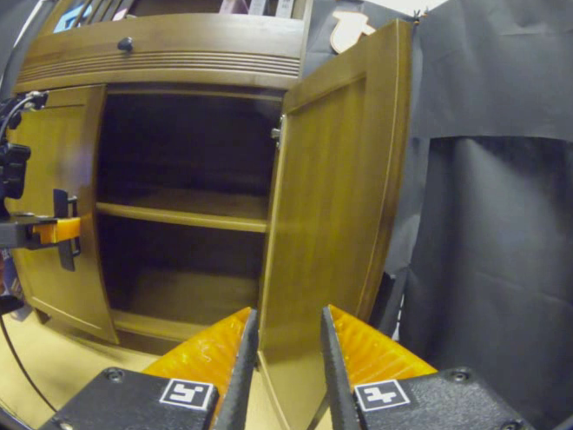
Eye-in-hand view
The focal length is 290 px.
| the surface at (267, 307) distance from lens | 42.8 centimetres |
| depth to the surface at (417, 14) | 91.9 centimetres |
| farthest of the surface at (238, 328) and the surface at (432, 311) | the surface at (432, 311) |
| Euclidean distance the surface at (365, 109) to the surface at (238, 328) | 15.6 centimetres |
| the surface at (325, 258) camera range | 21.1 centimetres |
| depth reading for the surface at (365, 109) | 15.5 centimetres |
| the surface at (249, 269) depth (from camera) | 84.1 centimetres |
